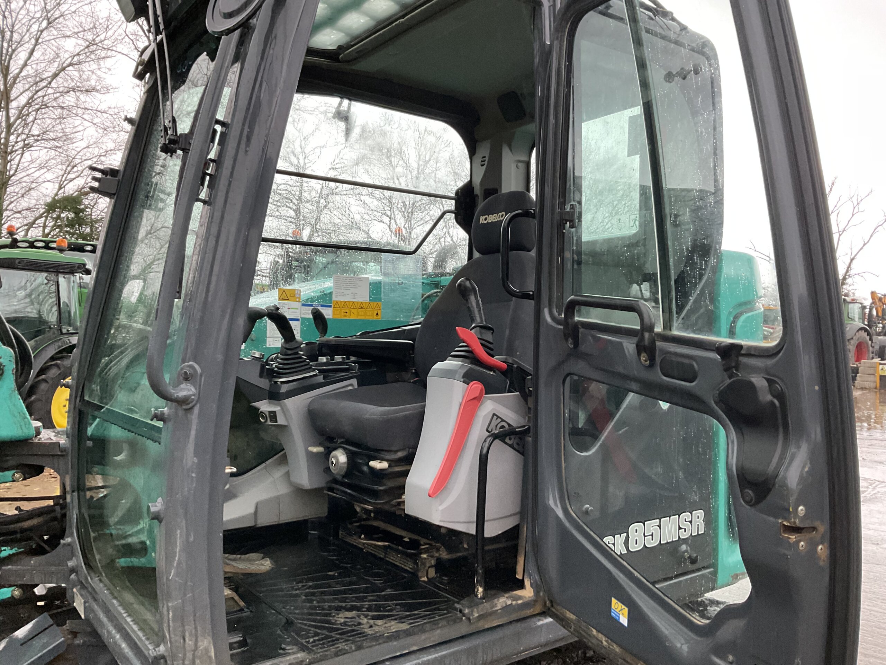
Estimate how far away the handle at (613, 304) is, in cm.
163.5
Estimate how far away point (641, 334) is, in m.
1.61
